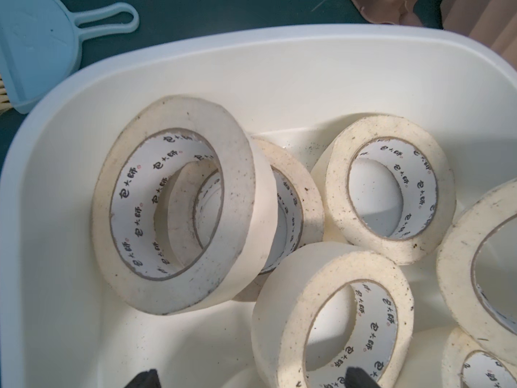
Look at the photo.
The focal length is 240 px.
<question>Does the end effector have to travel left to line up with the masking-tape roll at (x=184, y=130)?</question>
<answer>yep</answer>
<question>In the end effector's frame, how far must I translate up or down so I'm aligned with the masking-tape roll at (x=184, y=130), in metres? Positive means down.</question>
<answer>-0.072</answer>
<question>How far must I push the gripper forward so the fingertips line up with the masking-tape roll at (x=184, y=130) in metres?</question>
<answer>0.078</answer>
